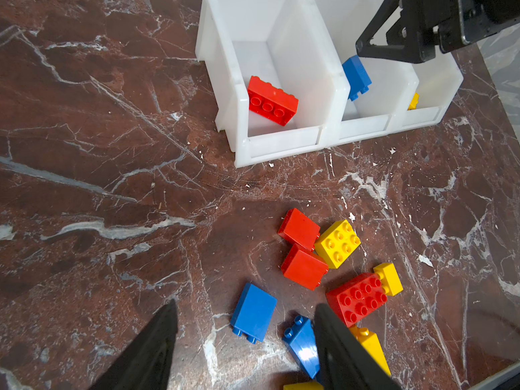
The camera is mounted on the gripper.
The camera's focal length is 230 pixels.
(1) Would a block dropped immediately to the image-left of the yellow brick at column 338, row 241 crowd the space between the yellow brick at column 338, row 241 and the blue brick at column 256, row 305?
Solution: yes
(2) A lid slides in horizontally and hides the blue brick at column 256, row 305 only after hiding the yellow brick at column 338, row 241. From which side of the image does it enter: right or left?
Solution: right
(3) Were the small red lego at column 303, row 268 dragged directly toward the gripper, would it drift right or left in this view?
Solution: left
